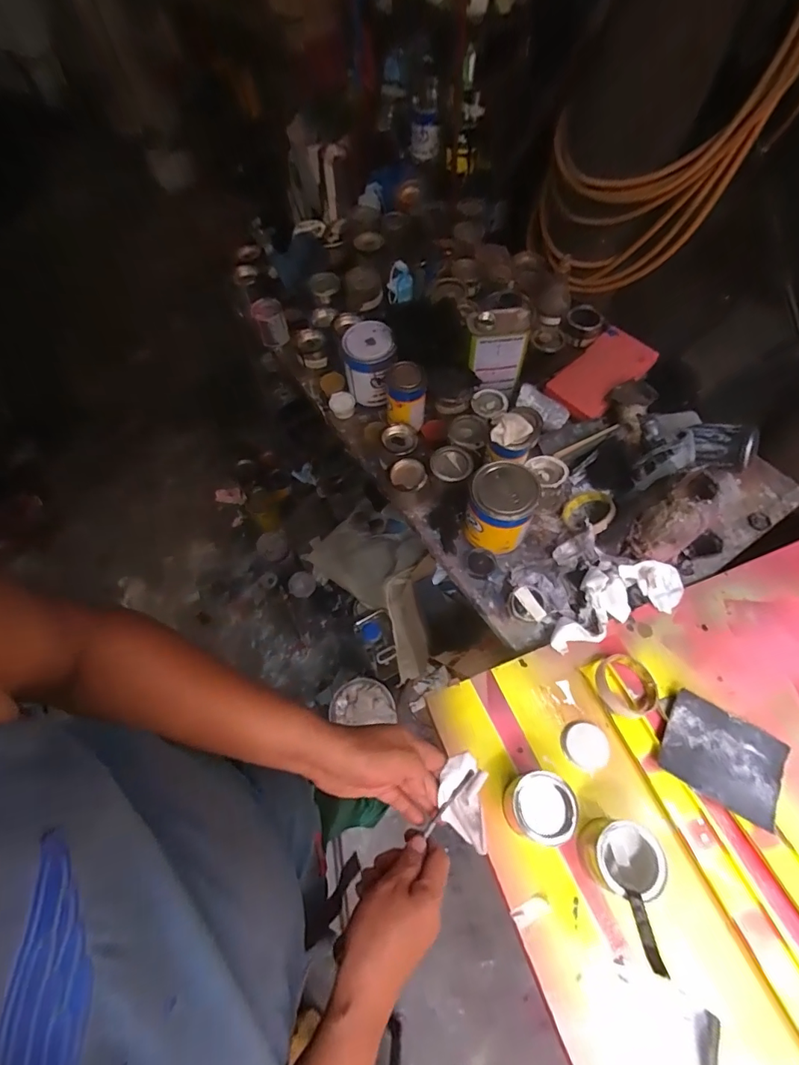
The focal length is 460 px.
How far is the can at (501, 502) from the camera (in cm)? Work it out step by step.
Edge pixels: (501, 461), (501, 554)
True size ~ 15.0 cm
Size in pixels = 554 - 461 = 93 px
Depth = focal length * true size / size in pixels = 460 * 15.0 / 93 = 74.2 cm
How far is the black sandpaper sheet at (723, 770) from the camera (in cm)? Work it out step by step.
Edge pixels: (665, 725), (780, 789)
True size ~ 17.1 cm
Size in pixels = sqrt((780 - 665)**2 + (789 - 725)**2) = 132 px
Depth = focal length * true size / size in pixels = 460 * 17.1 / 132 = 59.6 cm
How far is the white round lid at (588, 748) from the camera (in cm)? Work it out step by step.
Edge pixels: (586, 721), (586, 773)
True size ~ 6.9 cm
Size in pixels = 773 - 721 = 52 px
Depth = focal length * true size / size in pixels = 460 * 6.9 / 52 = 61.0 cm
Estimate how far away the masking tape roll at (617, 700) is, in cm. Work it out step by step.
Edge pixels: (627, 654), (627, 718)
True size ~ 8.8 cm
Size in pixels = 718 - 654 = 64 px
Depth = focal length * true size / size in pixels = 460 * 8.8 / 64 = 63.3 cm
